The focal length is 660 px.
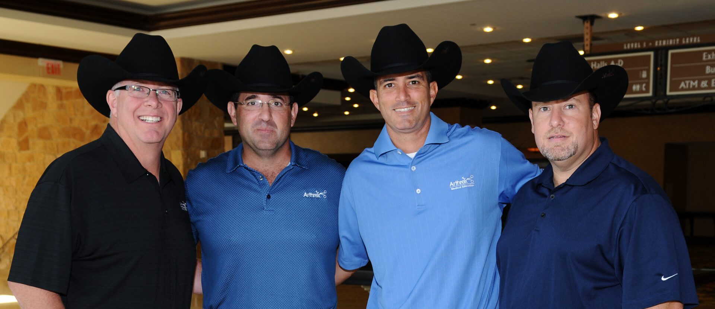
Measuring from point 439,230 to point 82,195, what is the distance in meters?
1.18

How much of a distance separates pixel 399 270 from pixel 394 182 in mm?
327

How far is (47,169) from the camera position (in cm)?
204

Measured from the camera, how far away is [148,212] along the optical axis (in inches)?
85.4

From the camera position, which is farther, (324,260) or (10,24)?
(10,24)

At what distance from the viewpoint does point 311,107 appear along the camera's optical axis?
15031mm

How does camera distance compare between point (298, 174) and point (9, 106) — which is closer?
point (298, 174)

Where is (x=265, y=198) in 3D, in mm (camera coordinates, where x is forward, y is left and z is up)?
(2549, 353, -171)

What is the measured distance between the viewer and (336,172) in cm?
276

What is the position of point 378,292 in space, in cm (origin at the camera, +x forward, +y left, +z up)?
(253, -8, -53)

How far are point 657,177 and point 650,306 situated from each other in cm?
1622

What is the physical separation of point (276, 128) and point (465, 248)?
86cm

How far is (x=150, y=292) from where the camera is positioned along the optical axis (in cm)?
212

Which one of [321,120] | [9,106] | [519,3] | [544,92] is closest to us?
[544,92]

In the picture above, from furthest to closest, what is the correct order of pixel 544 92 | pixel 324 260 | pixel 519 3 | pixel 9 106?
pixel 9 106, pixel 519 3, pixel 324 260, pixel 544 92

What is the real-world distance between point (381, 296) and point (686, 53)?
5.28m

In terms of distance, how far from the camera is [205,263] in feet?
8.60

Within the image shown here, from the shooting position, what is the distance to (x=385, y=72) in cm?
251

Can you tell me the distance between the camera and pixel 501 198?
8.20ft

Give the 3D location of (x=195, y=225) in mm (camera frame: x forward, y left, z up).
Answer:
(2621, 638, -280)

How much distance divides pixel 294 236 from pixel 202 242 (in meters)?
0.38

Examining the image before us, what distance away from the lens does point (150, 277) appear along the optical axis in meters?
2.12
